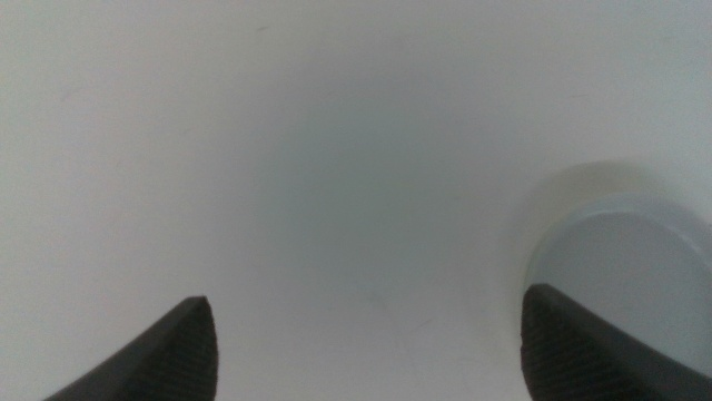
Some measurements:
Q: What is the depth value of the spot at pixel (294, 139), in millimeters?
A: 395mm.
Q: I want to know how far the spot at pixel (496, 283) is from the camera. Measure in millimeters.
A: 389mm.
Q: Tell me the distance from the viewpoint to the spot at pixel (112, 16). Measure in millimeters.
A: 398mm.
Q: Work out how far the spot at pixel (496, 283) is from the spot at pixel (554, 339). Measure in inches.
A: 11.7in.
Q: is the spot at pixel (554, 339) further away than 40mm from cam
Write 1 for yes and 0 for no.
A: 1
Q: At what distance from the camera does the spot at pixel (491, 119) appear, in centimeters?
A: 42.3cm.
